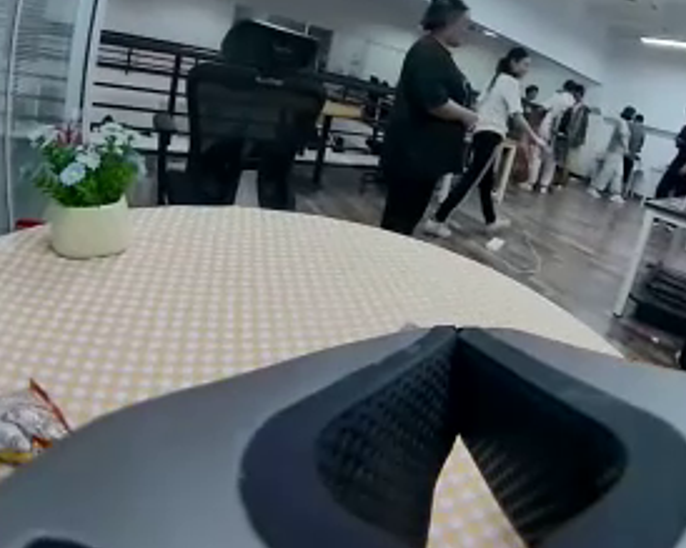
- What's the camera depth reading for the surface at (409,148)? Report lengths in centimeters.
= 172
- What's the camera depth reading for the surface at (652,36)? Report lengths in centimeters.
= 360
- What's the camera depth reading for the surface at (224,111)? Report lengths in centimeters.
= 125
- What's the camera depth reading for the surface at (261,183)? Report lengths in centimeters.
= 149
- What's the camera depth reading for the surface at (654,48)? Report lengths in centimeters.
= 371
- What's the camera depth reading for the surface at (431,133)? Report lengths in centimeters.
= 168
